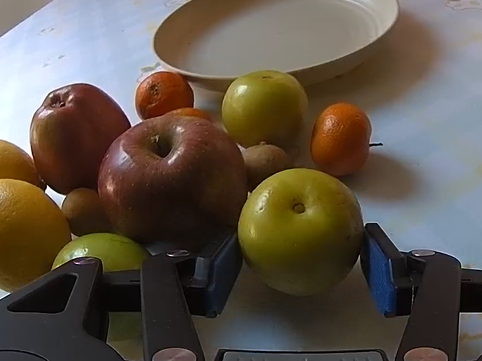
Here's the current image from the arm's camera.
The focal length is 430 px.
Question: For a grab at the centre of this view, which way would the grab be too far relative to the plate at (315, 24), right or left?
Answer: left

Question: Suppose one were moved onto the camera's line of sight to the other, both keeping their distances. Which of the green apple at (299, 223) or the kiwi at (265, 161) would do the blocking?
Answer: the green apple

Question: Sweeping a ruler's edge top-to-bottom across the picture, which object does it meet first, the kiwi or the green apple?
Answer: the kiwi

Question: Making a collage where they overlap and the real depth order is kept, which of the green apple or the kiwi goes in front?
Answer: the green apple

